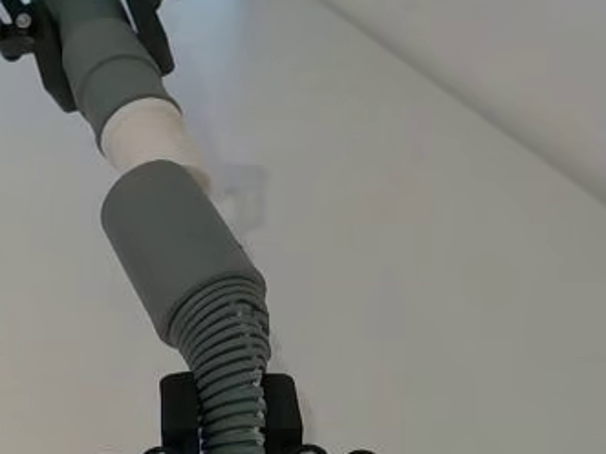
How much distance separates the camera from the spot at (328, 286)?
It's roughly 43.9 centimeters from the lens.
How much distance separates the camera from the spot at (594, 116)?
It's roughly 56.3 centimeters from the lens.
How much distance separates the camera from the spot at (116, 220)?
It's roughly 17.5 centimeters from the lens.
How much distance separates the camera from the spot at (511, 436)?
It's roughly 35.7 centimeters from the lens.
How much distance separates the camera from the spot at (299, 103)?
It's roughly 63.6 centimeters from the lens.
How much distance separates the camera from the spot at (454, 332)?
It's roughly 41.7 centimeters from the lens.
